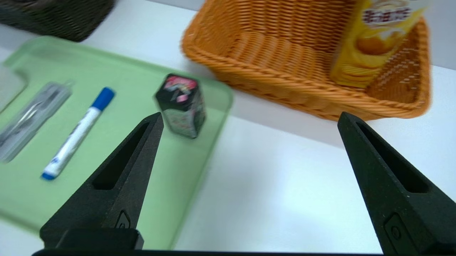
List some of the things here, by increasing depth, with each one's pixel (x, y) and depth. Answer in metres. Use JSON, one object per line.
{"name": "small black box", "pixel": [180, 99], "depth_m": 0.250}
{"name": "yellow snack package", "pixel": [376, 28], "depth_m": 0.256}
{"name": "green tray", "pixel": [27, 200], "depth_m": 0.276}
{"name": "blue and white marker", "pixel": [57, 164], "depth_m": 0.284}
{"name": "clear plastic case", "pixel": [16, 134], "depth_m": 0.307}
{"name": "white plastic object", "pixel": [11, 84], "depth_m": 0.336}
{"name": "orange wicker basket", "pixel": [281, 52], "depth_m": 0.388}

